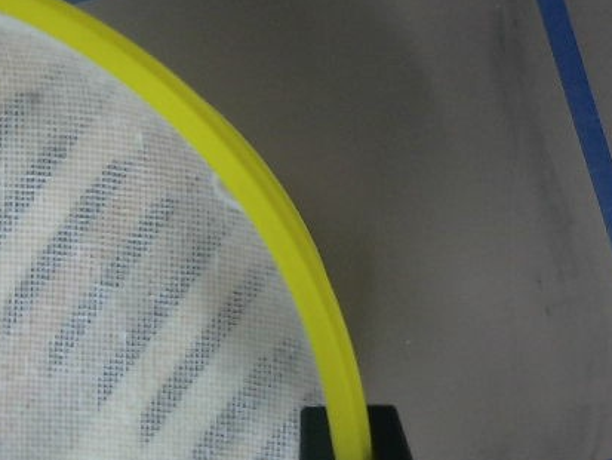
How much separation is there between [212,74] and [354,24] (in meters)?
0.056

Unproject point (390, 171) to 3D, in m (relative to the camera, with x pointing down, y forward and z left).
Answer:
(-0.022, 0.256, -0.032)

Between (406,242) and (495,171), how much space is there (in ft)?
0.141

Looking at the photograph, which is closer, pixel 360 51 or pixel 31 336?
pixel 31 336

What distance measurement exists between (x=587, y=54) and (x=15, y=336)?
0.219 metres

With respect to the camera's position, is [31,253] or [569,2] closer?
[31,253]

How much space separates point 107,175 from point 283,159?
0.105m

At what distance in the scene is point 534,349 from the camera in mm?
263

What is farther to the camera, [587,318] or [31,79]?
[587,318]

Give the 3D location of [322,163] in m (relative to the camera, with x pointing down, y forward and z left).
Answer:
(-0.025, 0.255, -0.006)

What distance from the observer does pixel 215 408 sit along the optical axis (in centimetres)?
16.1

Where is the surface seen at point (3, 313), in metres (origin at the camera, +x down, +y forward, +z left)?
(0.020, 0.164, 0.072)

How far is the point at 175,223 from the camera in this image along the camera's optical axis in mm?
158

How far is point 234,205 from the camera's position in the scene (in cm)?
15.2

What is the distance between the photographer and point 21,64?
150mm

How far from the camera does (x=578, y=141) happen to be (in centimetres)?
25.9

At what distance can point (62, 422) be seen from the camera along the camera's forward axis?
16.7 centimetres

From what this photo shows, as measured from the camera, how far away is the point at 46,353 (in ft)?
0.543

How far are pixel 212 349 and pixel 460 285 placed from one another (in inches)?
5.05

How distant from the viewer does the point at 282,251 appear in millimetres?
124

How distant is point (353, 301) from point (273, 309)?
0.109 m
